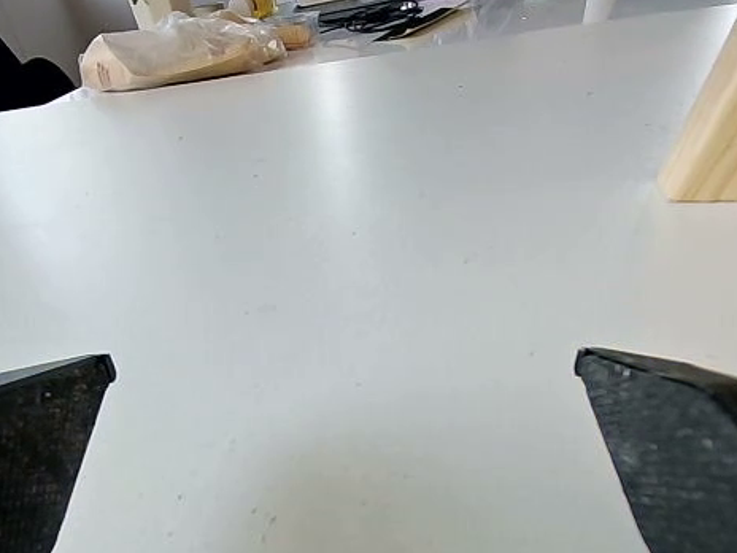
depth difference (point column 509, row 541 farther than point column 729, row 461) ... 31 millimetres
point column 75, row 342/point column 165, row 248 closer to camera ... point column 75, row 342
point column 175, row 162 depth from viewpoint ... 307 millimetres
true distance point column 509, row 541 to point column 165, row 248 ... 181 millimetres
